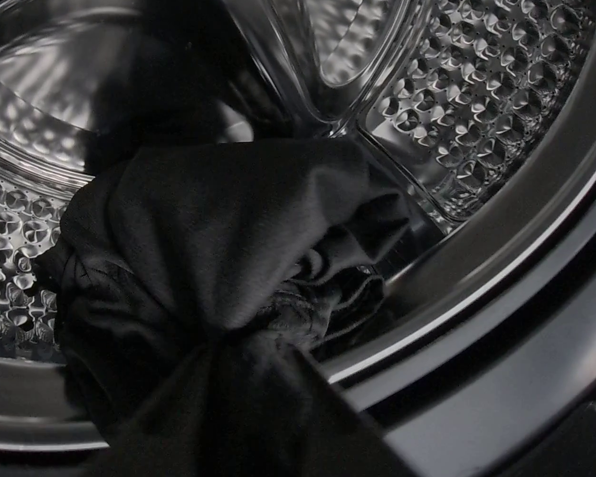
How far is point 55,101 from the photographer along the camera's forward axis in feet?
0.389

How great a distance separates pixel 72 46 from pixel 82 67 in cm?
1.9

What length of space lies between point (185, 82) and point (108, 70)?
6.5 cm

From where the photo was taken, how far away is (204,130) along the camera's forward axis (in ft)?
0.718

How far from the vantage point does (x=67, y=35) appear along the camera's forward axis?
0.086 meters

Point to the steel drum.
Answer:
[509, 24]

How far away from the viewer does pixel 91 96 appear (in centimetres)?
13.5

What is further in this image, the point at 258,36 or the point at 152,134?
the point at 152,134

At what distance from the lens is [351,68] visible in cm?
23.3

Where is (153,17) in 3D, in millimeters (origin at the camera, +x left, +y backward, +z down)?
(91, -109, -153)

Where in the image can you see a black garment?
[214,235]

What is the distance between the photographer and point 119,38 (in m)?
0.110

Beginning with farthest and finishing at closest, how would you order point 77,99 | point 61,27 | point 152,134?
point 152,134 → point 77,99 → point 61,27

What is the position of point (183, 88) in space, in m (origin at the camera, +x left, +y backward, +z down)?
(0.093, -0.170, -0.128)

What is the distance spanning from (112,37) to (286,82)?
0.153m

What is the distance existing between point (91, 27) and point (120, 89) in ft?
0.188

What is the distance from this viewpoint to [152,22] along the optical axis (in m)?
0.112

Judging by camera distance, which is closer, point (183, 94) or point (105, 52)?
point (105, 52)

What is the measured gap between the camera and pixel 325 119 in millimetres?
262
